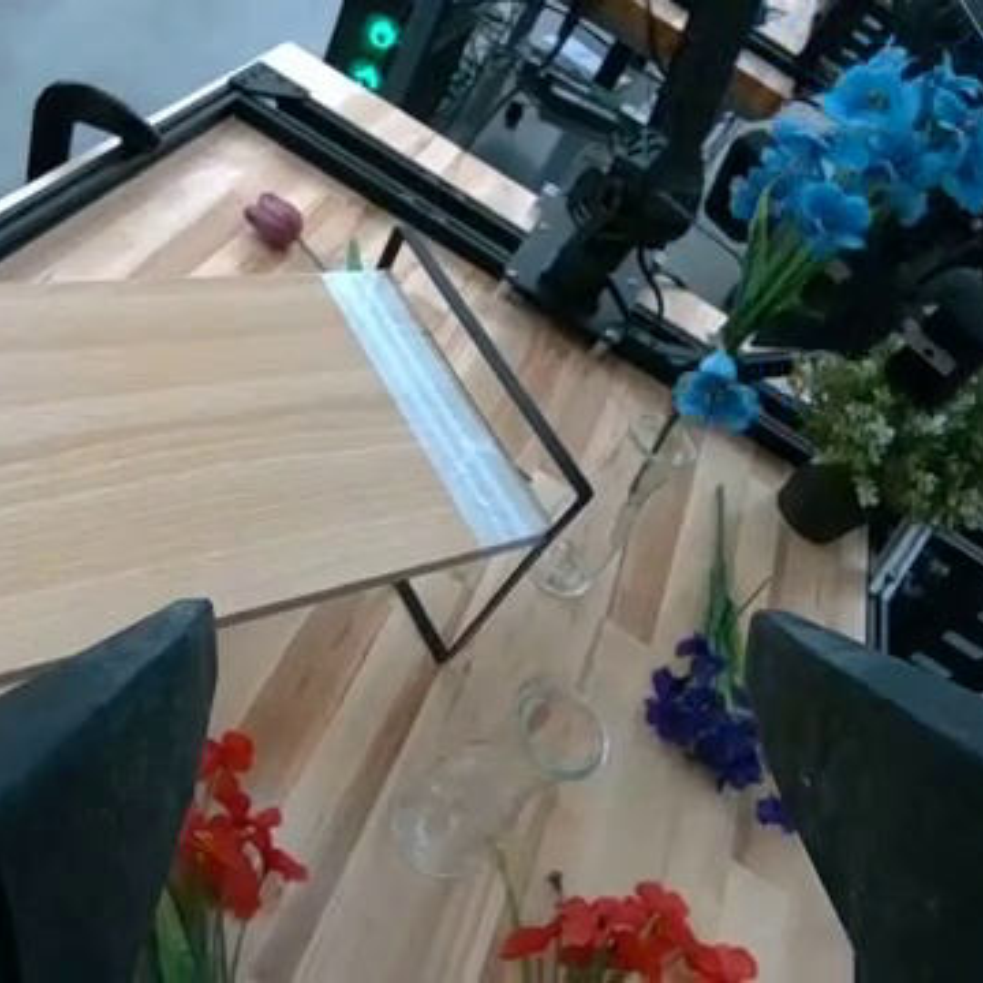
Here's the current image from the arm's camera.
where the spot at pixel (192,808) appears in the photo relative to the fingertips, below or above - below
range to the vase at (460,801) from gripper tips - 39.8 cm
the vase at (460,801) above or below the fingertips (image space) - below
